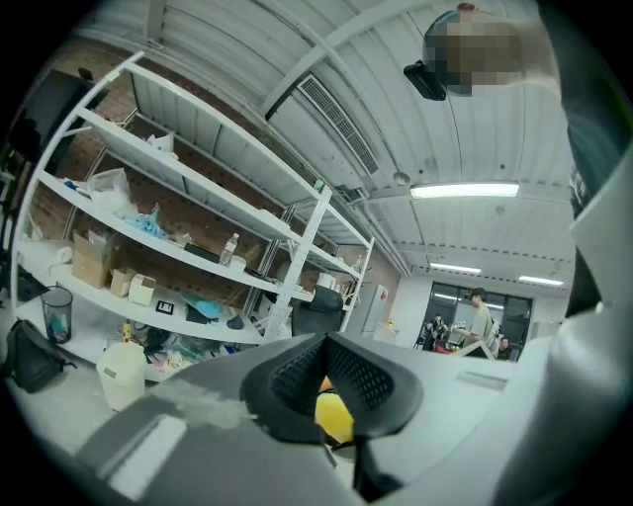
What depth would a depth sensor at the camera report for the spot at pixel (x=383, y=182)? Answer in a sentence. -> The image puts the spot at pixel (x=383, y=182) at a depth of 196 cm.
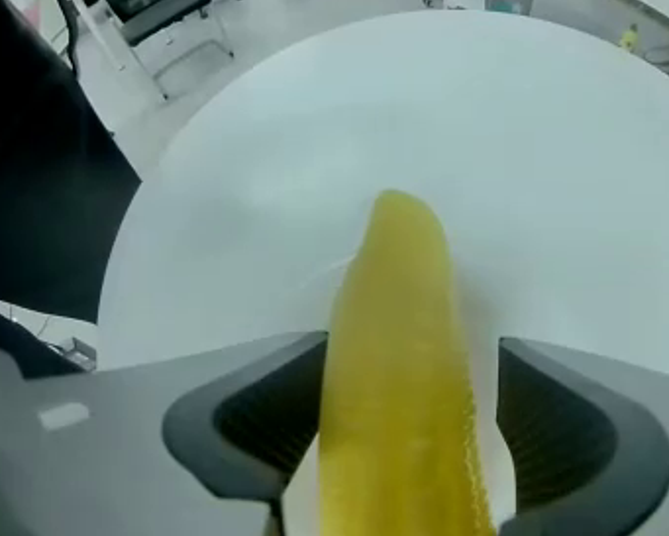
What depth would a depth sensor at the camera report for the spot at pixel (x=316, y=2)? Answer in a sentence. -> The image puts the spot at pixel (x=316, y=2) at a depth of 163 cm.
